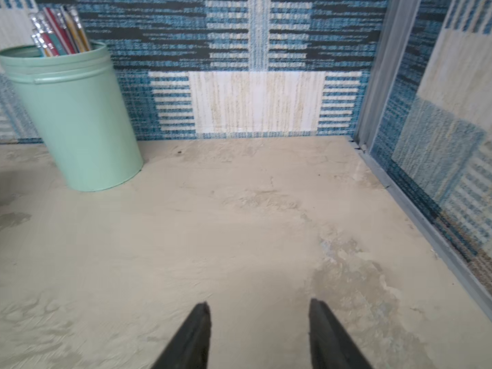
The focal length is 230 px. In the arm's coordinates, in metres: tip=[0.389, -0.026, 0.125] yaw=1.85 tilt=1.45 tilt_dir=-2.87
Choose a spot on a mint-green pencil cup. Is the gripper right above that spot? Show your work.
Mint-green pencil cup: pixel (77, 124)
Where the gripper would land: below the image
Gap right in the image ~ -0.225 m
Gap up in the image ~ 0.223 m
Image right, in the arm's axes = (cos(yaw), sin(yaw)) = (cos(1.85), sin(1.85)) = (-0.276, 0.961)
Image up, in the arm's axes = (-sin(yaw), cos(yaw)) = (-0.961, -0.276)
Move = gap right * image right + gap up * image up = -0.225 * (-0.276, 0.961) + 0.223 * (-0.961, -0.276) = (-0.152, -0.278) m
Goal = tip + move = (0.389, -0.026) + (-0.152, -0.278) = (0.237, -0.304) m
Length of the move = sqrt((-0.152)**2 + (-0.278)**2) = 0.317 m
Lined up (within 0.02 m)? 0.317 >= 0.02, so no
